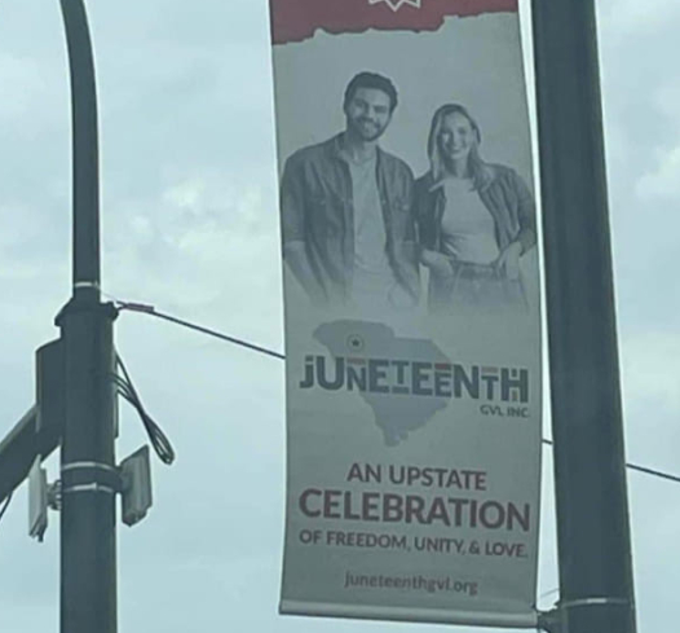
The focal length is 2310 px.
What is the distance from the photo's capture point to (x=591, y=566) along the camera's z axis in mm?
8534

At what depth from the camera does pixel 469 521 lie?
28.6 feet

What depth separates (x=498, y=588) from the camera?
8700mm

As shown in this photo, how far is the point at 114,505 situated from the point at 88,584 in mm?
481

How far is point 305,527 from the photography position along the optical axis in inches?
336

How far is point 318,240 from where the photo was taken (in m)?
8.80

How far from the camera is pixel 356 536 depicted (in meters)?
8.61

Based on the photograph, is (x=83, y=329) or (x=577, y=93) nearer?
(x=577, y=93)

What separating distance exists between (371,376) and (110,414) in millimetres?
2706

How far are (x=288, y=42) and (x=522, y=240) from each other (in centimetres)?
119

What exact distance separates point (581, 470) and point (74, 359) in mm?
3305

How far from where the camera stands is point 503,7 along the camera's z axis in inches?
365

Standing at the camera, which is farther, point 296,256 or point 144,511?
point 144,511

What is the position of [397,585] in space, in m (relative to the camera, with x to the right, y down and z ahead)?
(0.22, 1.01, 8.64)

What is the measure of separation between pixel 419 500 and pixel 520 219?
1.18 metres

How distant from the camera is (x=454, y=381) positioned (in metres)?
8.81

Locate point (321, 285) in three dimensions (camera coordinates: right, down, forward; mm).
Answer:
(-71, -117, 8726)

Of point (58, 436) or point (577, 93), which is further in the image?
point (58, 436)

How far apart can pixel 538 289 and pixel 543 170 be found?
19.6 inches

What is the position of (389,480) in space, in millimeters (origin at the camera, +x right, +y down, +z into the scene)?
(186, 614, 8644)

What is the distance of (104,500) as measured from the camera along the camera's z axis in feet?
35.8
